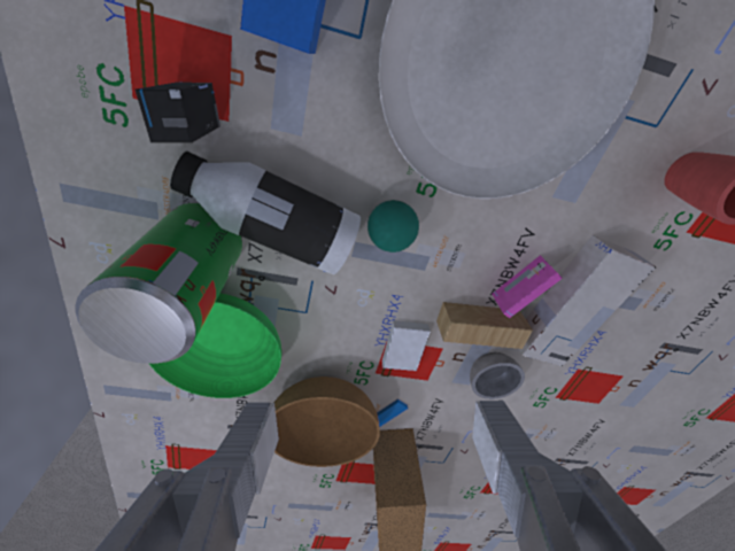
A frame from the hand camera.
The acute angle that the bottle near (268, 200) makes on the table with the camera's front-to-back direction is 57°.
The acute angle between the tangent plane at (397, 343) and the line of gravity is 89°.
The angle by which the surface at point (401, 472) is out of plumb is 0°.
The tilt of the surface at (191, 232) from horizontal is 90°.
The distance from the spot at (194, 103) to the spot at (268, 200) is 7 cm.
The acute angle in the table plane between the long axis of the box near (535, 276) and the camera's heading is 45°.
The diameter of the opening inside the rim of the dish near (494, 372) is 5 cm.
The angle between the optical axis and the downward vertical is 32°.
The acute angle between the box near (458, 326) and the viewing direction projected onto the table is 76°.
